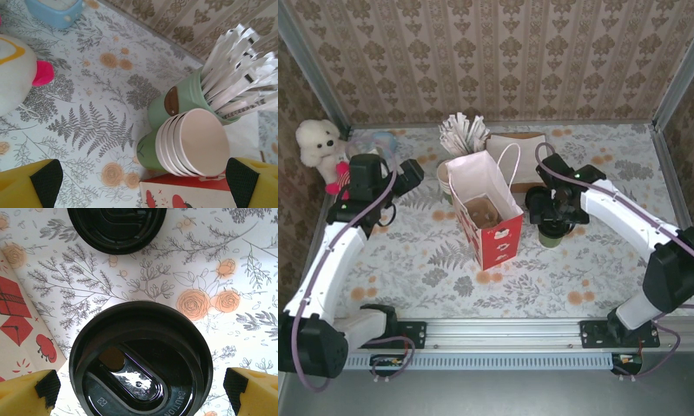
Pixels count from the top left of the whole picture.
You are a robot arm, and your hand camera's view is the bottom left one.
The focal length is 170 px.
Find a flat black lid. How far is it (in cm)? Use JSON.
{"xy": [117, 225], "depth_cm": 17.1}
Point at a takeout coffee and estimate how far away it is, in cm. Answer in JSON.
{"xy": [141, 359], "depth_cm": 10.5}
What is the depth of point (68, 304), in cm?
21.0
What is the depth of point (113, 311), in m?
0.110
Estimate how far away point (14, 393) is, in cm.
6.6
